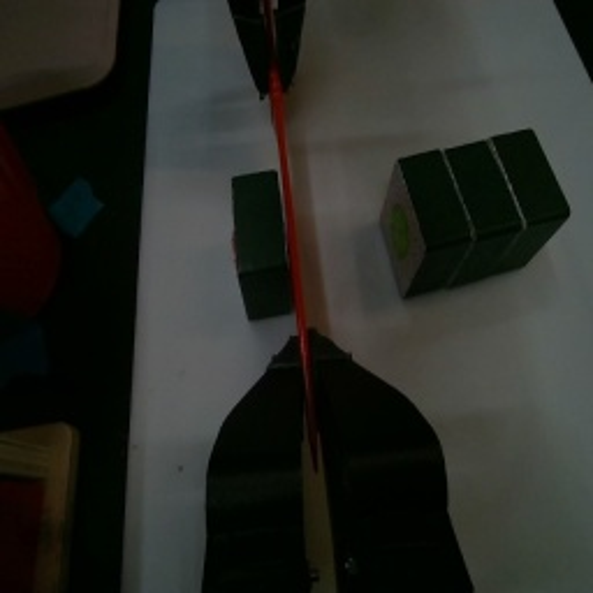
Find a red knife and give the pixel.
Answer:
(288,195)

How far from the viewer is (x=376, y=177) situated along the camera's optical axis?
203 millimetres

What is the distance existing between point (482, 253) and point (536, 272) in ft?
0.17

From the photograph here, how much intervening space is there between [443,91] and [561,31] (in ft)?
0.30

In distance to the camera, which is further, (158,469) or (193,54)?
(193,54)

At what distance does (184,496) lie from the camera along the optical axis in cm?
15.6

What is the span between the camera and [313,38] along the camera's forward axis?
0.23 m

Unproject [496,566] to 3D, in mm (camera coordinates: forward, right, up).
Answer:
(148, 84, -83)

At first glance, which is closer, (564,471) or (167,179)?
(564,471)

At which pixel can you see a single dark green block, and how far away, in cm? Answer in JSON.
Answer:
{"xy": [262, 242], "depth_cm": 14.7}

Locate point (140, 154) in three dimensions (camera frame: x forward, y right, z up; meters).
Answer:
(0.210, -0.093, 0.066)

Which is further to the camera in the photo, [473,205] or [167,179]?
[167,179]

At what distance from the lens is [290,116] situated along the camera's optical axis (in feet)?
0.71

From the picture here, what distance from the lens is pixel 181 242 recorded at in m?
0.19

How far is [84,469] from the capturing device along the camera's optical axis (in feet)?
0.53

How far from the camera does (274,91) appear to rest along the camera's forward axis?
16.6 cm

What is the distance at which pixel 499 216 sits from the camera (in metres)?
0.15

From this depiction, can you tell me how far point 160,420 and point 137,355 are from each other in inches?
1.09

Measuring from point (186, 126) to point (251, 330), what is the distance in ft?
0.35
